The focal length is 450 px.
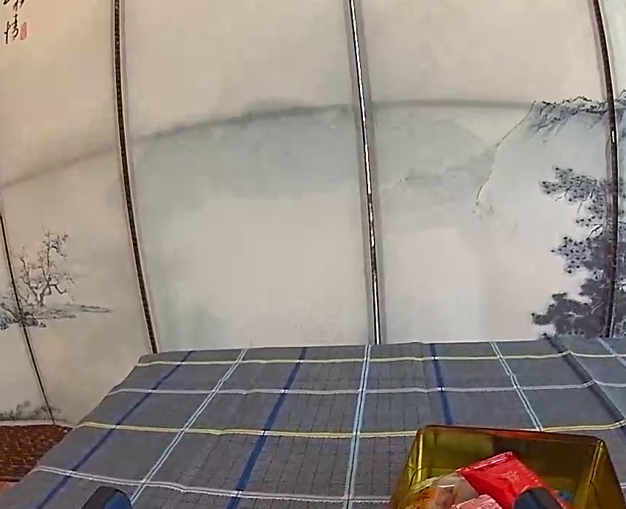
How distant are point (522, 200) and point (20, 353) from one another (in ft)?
4.433

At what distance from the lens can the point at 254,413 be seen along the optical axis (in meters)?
0.530

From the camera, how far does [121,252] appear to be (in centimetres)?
95.7

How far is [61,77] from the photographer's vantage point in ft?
3.039

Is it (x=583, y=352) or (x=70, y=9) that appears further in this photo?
(x=70, y=9)

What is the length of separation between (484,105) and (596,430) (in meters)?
0.611

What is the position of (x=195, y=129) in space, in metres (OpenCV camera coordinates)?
(-0.235, -0.263, 0.880)

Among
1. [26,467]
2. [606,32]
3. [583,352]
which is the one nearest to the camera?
[583,352]

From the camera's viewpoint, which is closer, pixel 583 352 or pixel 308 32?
pixel 583 352

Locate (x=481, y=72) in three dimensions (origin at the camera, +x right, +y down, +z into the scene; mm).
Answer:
(311, -364, 779)

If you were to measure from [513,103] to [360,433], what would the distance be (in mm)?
672

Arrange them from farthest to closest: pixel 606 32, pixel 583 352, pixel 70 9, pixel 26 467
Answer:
pixel 26 467
pixel 70 9
pixel 606 32
pixel 583 352

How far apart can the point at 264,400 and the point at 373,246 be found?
16.04 inches

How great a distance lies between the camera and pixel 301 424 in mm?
496

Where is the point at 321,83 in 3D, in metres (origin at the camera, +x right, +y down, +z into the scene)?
(0.015, -0.334, 0.834)

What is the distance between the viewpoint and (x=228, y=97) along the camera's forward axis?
861 millimetres

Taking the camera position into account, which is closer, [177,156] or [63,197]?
[177,156]

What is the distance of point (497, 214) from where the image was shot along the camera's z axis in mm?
816

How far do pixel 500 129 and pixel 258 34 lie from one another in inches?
19.55

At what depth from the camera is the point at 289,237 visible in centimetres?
88.8

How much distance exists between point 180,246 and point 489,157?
2.100 feet

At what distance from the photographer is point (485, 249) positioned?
0.829m

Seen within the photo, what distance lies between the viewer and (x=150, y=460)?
43.4 cm
